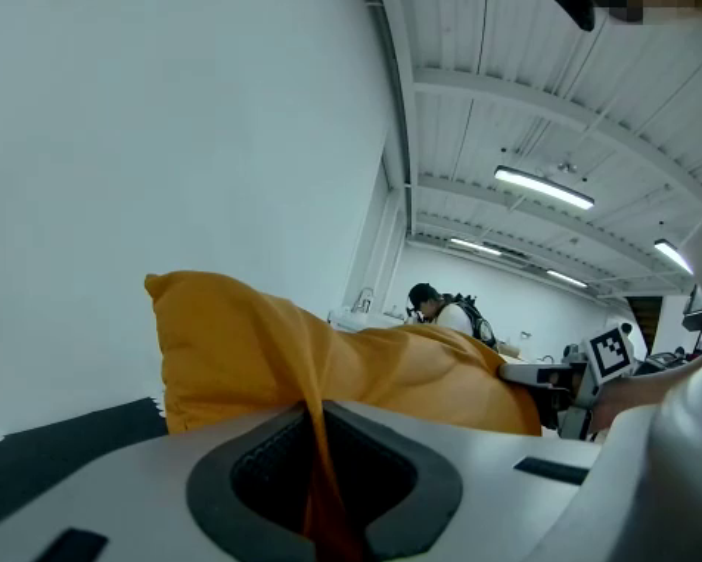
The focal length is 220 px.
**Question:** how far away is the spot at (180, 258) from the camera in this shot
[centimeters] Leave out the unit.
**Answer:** 41.4

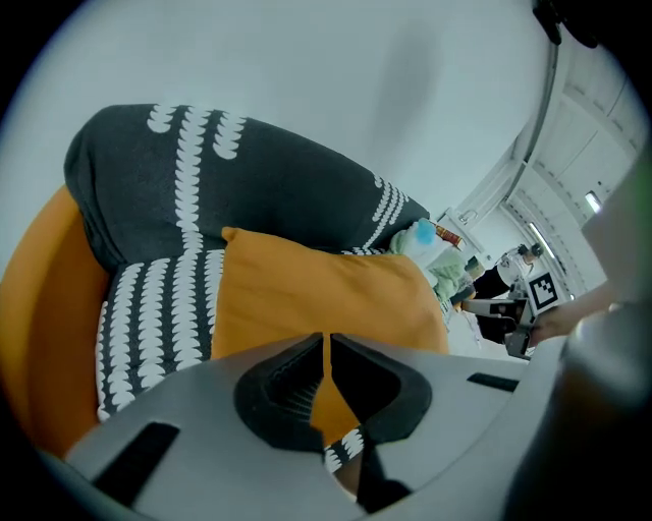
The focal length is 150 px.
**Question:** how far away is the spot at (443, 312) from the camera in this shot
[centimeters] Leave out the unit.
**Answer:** 70.4

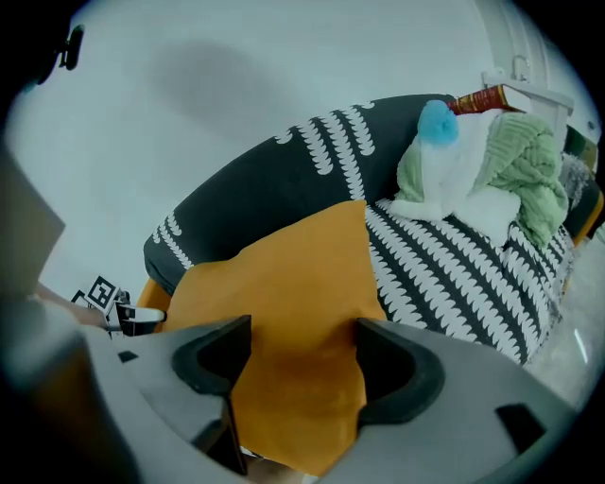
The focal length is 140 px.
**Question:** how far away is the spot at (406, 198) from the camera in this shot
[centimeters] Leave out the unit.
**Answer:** 32.3

